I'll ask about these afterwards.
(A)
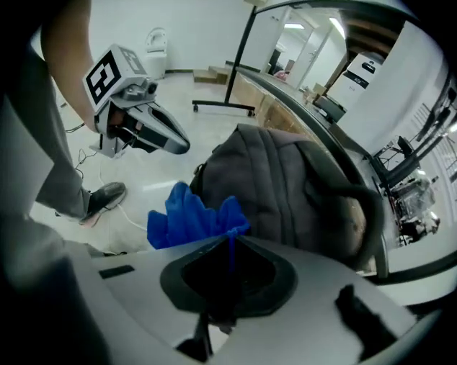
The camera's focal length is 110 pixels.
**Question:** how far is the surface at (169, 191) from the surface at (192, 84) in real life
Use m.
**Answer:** 1.702 m.

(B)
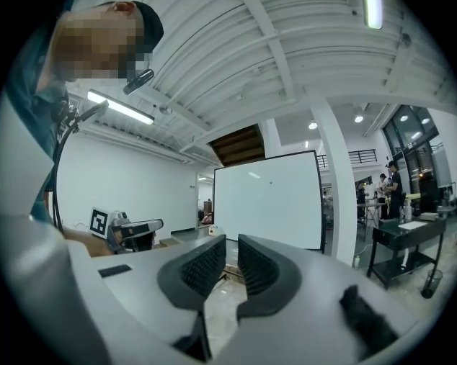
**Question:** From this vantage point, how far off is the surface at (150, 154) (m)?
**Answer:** 2.589 m.

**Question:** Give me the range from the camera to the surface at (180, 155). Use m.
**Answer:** 2.950 m.

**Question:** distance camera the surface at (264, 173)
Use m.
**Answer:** 1.060 m.

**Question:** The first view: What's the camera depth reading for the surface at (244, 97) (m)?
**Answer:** 1.057 m.

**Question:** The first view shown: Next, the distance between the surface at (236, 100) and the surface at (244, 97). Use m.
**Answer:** 0.144 m.

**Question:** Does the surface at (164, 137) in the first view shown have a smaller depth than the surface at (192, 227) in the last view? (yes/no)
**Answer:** Yes.

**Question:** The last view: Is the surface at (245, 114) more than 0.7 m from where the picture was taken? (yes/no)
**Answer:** Yes.

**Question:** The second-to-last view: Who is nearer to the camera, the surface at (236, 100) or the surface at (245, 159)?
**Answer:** The surface at (245, 159).

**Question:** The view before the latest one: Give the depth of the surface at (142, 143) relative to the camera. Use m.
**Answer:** 0.167 m.

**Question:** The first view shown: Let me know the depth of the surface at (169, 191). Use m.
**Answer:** 0.454 m.

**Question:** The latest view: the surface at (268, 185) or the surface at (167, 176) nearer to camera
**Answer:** The surface at (268, 185).

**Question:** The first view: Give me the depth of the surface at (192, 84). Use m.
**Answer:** 1.242 m.

